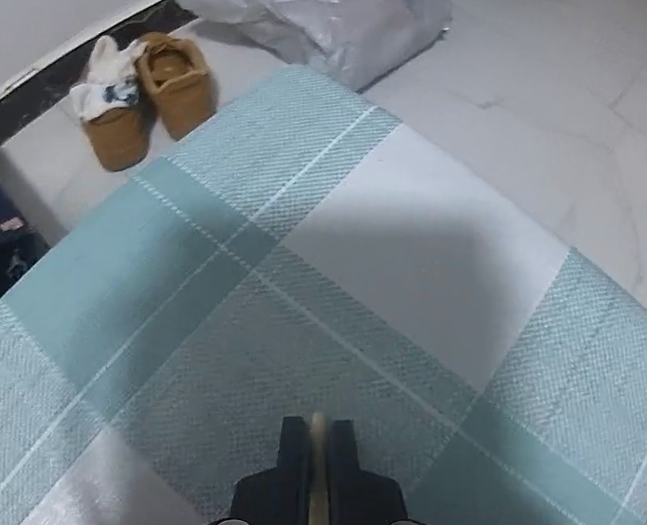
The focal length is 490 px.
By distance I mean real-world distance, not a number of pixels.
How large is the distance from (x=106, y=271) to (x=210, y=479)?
63mm

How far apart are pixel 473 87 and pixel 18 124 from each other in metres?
0.787

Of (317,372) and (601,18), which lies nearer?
(317,372)

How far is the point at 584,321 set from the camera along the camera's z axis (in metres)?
0.126

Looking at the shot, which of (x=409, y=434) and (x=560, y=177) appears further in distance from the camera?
(x=560, y=177)

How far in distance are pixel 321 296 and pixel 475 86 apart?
797 millimetres

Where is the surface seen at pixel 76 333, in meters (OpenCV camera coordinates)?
(-0.065, 0.018, 0.119)

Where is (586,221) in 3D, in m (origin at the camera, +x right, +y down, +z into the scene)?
(0.401, -0.069, 0.681)

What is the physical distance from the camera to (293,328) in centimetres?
12.3

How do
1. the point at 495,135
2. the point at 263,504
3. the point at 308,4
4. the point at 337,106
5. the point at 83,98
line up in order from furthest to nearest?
1. the point at 495,135
2. the point at 308,4
3. the point at 83,98
4. the point at 337,106
5. the point at 263,504

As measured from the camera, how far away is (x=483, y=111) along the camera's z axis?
77.6cm

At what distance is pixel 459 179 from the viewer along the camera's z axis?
0.481 ft

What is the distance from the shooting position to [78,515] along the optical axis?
97 millimetres

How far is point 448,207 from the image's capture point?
0.141m

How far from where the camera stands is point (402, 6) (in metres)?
0.730

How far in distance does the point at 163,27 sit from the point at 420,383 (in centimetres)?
89.2

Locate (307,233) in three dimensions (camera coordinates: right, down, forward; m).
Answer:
(-0.004, -0.008, 0.136)

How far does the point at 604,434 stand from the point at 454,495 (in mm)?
46

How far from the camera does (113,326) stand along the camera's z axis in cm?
12.0

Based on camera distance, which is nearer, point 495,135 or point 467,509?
point 467,509

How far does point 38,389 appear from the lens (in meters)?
0.110

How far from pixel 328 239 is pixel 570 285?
0.071 metres

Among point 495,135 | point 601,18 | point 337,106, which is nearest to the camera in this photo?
point 337,106
